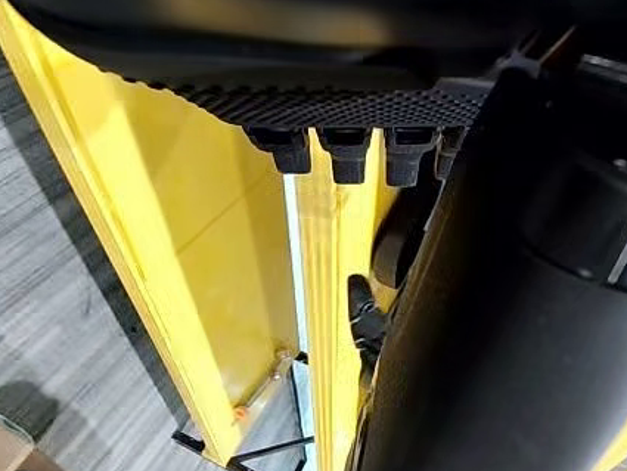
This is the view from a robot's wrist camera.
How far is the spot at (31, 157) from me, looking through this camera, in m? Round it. I'd say 0.75 m.
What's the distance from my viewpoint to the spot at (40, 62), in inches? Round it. Its depth is about 21 in.
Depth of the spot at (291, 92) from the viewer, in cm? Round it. Somewhere near 8 cm.
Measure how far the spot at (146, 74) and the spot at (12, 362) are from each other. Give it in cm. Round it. That's roughly 95 cm.
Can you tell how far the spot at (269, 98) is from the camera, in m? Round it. Somewhere near 0.08 m.
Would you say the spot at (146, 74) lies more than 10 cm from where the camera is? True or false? false
